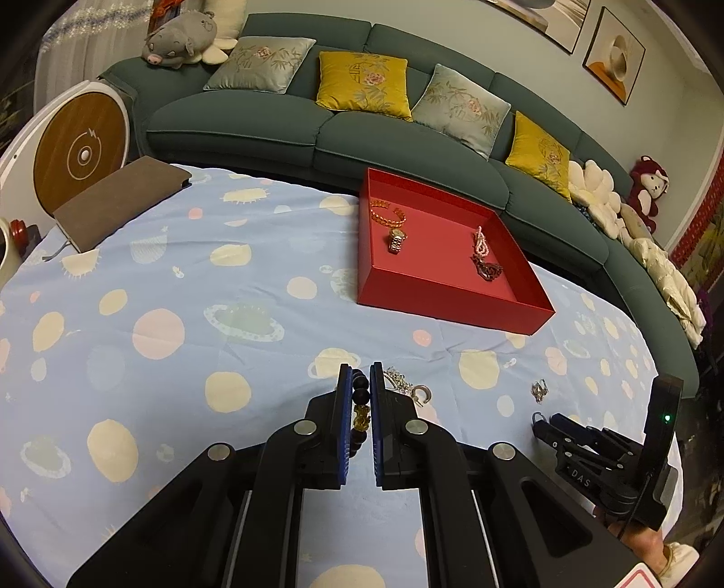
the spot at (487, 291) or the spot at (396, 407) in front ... the spot at (396, 407)
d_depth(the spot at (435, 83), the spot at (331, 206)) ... 63cm
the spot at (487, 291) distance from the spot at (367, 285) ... 20cm
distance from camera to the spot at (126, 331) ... 18cm
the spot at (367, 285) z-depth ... 26cm
